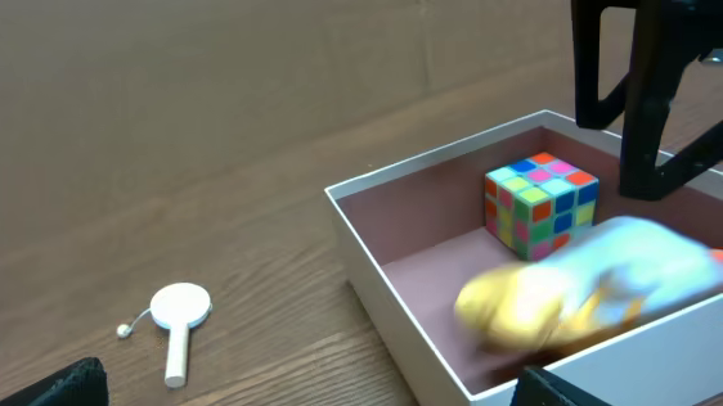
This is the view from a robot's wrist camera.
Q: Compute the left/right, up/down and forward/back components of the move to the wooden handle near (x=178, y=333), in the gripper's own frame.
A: left by 10.6 cm, down by 14.5 cm, forward by 19.1 cm
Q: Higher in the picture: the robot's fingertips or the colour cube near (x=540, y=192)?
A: the colour cube near (x=540, y=192)
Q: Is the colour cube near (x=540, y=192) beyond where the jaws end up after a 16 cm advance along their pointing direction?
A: yes
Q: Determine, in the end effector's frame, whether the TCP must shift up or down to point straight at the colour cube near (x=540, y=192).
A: down
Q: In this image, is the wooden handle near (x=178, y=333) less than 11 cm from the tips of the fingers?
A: no
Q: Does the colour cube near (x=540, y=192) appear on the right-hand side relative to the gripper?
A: yes
